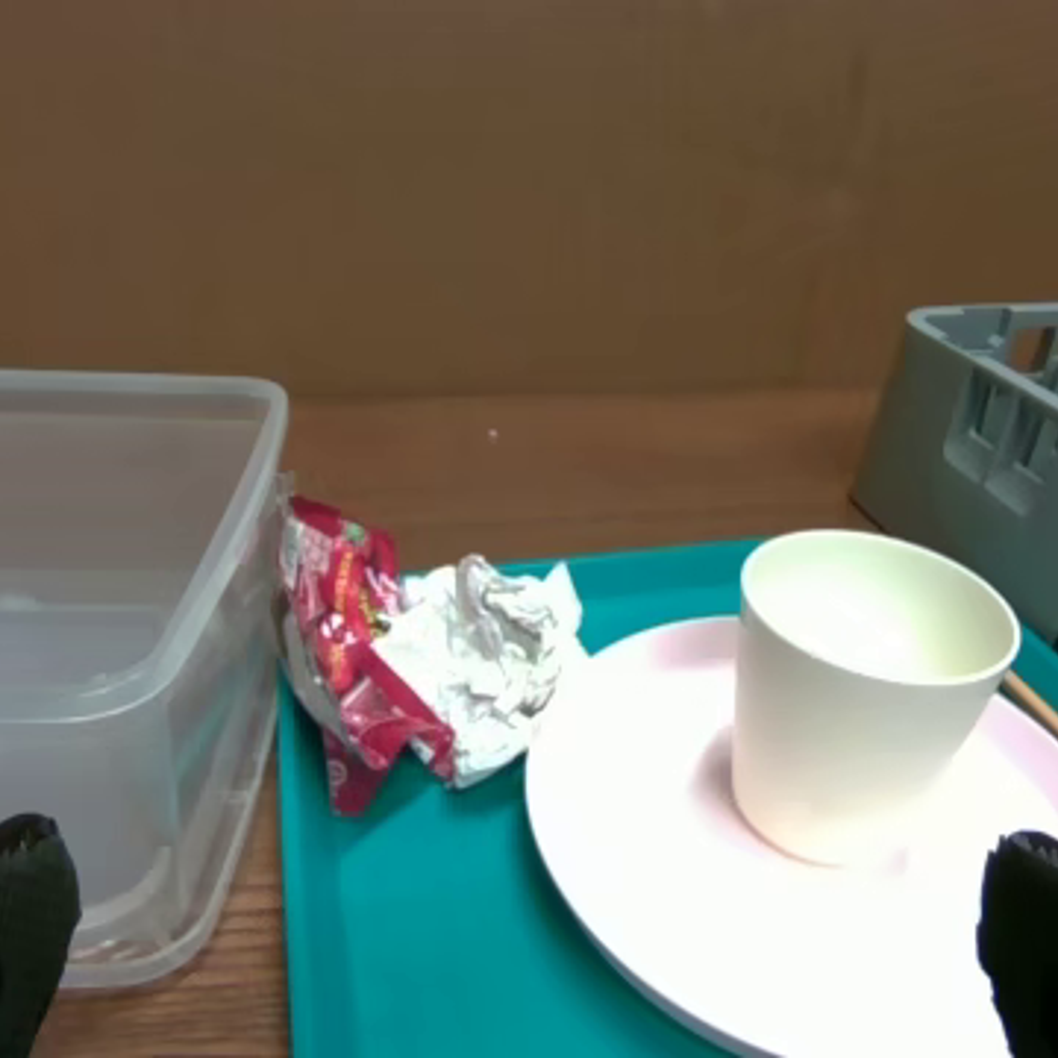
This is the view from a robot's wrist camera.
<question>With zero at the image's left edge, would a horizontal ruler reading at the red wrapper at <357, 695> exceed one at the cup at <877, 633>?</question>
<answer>No.</answer>
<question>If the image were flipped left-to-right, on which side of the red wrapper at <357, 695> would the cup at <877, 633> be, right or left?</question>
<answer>Left.</answer>
